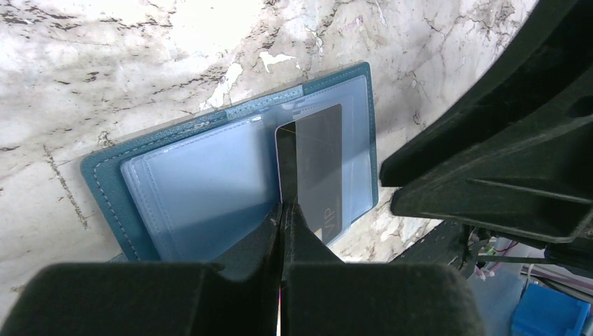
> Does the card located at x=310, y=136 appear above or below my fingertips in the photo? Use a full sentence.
In the photo, the card located at x=310, y=136 is above the fingertips.
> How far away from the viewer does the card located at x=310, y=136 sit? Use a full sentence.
The card is at a depth of 6.3 inches.
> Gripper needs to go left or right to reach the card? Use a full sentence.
To center on the card, the arm must translate right.
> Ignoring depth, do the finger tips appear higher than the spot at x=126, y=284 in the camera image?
Yes.
